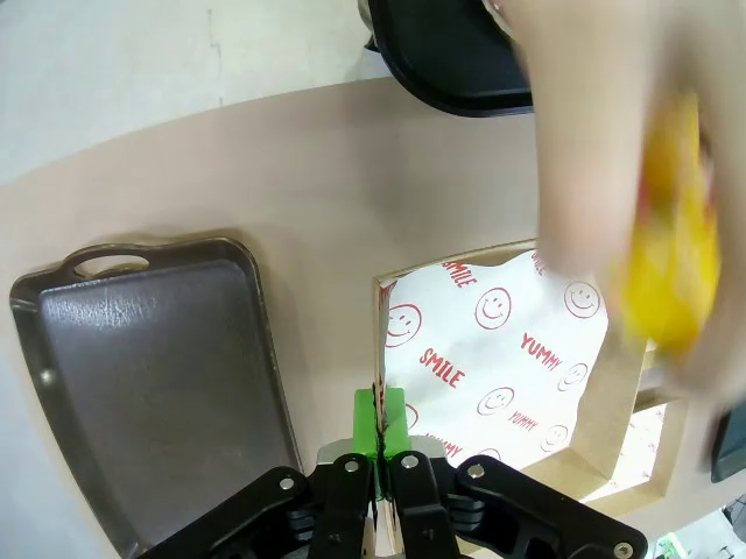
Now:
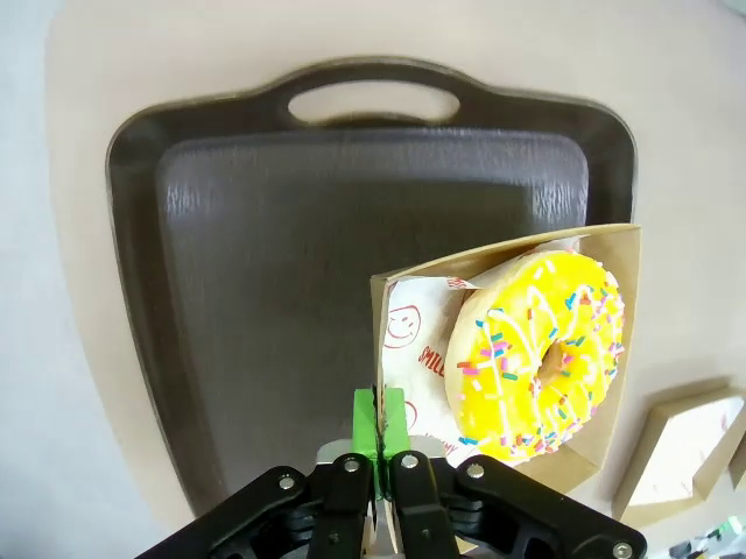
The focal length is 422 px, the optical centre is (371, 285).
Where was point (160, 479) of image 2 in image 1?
[77, 491]
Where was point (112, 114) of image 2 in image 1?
[14, 274]
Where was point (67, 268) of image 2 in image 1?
[9, 358]
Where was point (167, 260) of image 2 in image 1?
[50, 354]
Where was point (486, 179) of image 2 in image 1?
[182, 297]
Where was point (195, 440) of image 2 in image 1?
[84, 462]
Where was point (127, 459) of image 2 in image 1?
[58, 477]
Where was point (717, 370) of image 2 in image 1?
hidden
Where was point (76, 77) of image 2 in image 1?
out of view
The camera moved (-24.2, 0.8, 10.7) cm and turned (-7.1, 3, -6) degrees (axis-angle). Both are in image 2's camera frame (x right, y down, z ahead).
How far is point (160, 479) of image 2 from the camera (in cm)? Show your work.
Same point in image 1: (77, 491)
Lens distortion: too large to triangulate
Depth ≈ 29.7 cm
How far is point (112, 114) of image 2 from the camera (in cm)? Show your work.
Same point in image 1: (14, 274)
Lens distortion: too large to triangulate
Depth ≈ 20.5 cm
